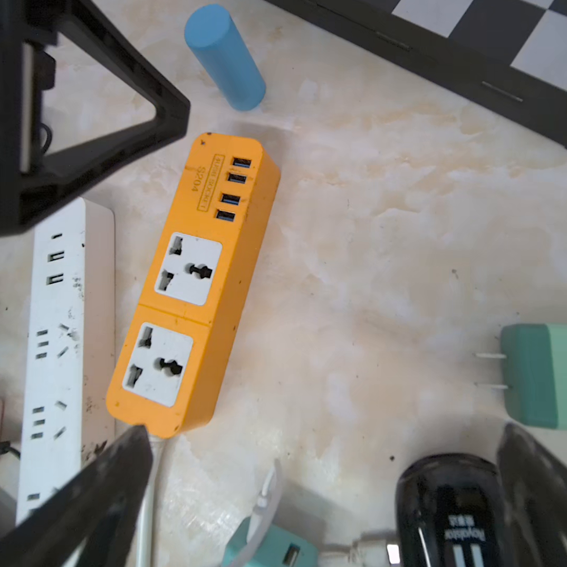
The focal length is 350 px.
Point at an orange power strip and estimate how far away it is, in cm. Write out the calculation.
Pixel: (196, 285)
Edge pixels: (149, 271), (245, 300)
Size in pixels = sqrt((245 - 149)^2 + (300 - 271)^2) = 100 px
True size ≈ 5.5 cm
Distance = focal length * true size / size in pixels = 350 * 5.5 / 100 = 19.2 cm
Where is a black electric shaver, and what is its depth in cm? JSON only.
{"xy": [449, 515], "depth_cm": 14.6}
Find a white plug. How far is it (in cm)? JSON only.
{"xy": [377, 551], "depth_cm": 17.5}
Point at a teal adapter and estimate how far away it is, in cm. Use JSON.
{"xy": [271, 551], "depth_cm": 16.2}
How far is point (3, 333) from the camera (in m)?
0.253
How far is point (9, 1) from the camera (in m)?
0.075
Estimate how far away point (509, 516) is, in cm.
9.0
